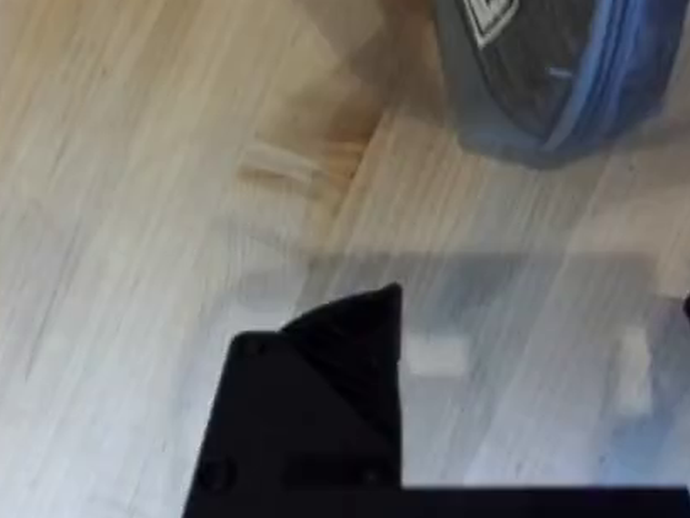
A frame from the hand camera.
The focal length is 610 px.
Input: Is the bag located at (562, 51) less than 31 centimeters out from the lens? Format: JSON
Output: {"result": true}
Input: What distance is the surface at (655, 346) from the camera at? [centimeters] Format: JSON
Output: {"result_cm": 23}
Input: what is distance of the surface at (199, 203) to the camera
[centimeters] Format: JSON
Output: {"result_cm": 27}
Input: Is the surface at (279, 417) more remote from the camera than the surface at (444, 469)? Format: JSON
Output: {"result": false}
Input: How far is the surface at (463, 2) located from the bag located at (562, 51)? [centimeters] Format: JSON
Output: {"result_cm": 5}
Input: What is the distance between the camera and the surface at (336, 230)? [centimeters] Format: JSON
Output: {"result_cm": 26}
